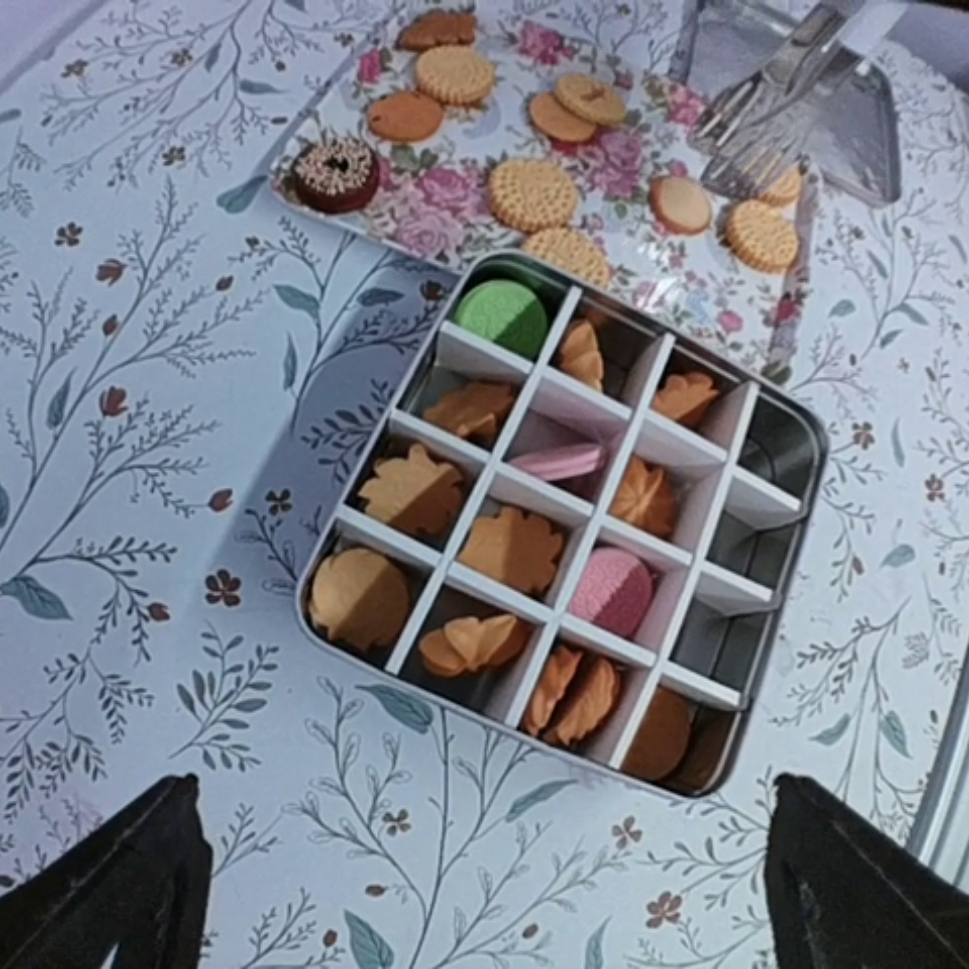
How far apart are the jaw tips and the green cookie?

approx. 243 mm

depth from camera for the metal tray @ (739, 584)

approx. 266 mm

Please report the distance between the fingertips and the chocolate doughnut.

approx. 317 mm

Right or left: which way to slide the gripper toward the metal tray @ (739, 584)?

right

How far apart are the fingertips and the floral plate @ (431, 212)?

approx. 315 mm

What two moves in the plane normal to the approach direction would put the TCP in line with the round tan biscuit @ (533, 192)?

right by 25 mm / up by 75 mm

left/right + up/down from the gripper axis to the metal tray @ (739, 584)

right by 103 mm / down by 67 mm

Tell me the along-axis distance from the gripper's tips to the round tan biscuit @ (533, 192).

approx. 312 mm

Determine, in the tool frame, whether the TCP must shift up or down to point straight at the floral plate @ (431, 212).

up

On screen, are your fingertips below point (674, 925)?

no

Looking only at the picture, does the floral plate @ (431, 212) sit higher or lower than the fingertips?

higher

